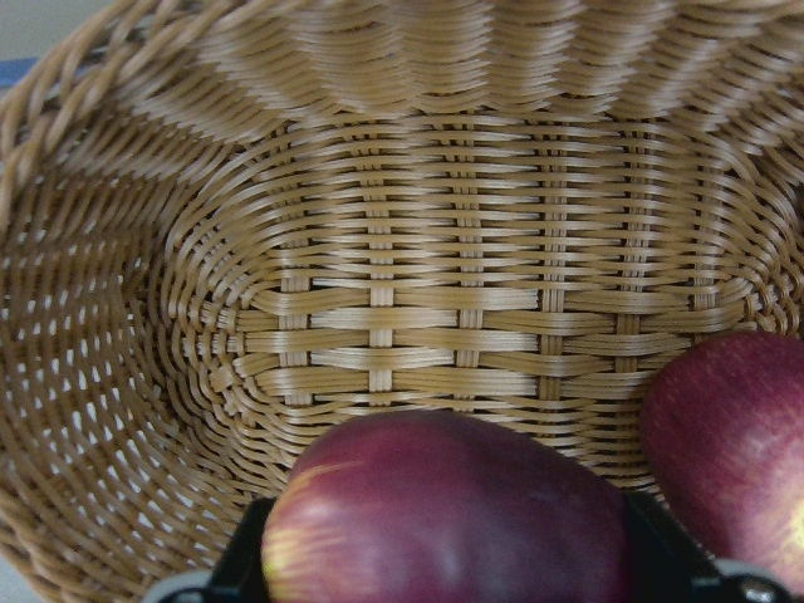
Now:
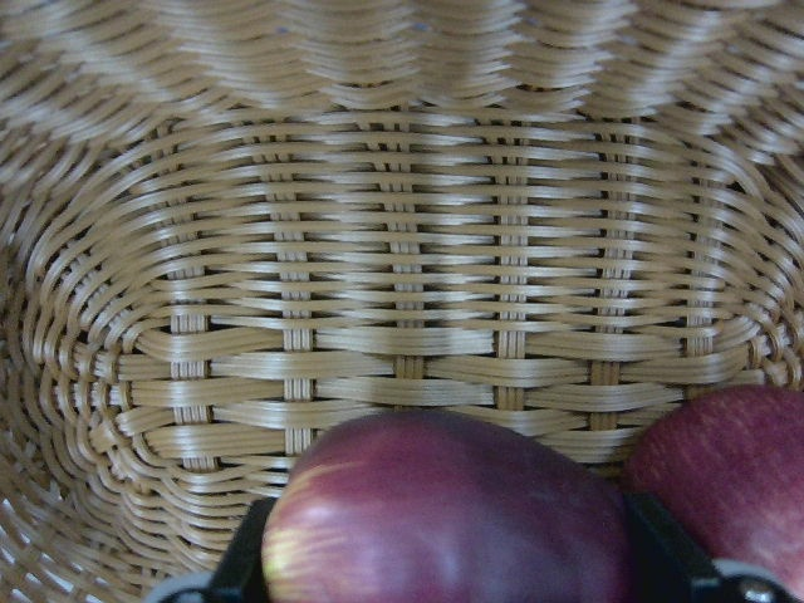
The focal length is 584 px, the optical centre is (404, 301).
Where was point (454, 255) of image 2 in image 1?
[507, 229]
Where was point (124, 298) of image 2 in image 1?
[243, 265]
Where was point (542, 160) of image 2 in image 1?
[578, 152]
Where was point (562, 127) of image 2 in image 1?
[594, 126]
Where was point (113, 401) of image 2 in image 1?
[230, 349]
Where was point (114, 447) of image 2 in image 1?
[229, 388]
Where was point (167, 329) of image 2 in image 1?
[278, 289]
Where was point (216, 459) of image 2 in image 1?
[312, 395]
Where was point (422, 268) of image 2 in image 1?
[482, 239]
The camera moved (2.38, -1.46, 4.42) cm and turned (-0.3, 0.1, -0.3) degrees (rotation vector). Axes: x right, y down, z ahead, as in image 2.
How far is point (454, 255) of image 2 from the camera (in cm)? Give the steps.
Match in image 1: (507, 229)
Lens distortion: small
With the camera's turn undone = (507, 229) rotated by (0.3, -0.1, 0.3) degrees = (506, 226)
Disparity in x = 506 - 454 = 52 px
Pixels from centre = 506 - 404 = 102 px
Depth = (focal length · move right - pixels from centre · move ahead) / disparity = (584 · 2.38 - 102 · 4.42) / 52 = (1389.92 - 450.84) / 52 = 939.08 / 52 = 18.1 cm
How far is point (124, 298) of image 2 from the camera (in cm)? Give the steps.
Match in image 1: (243, 265)
Lens distortion: small
With the camera's turn undone = (243, 265) rotated by (0.3, -0.1, 0.3) degrees = (242, 261)
Disparity in x = 242 - 124 = 118 px
Pixels from centre = 242 - 404 = -162 px
Depth = (focal length · move right - pixels from centre · move ahead) / disparity = (584 · 2.38 - (-162) · 4.42) / 118 = (1389.92 - (-716.04)) / 118 = 2105.96 / 118 = 17.8 cm
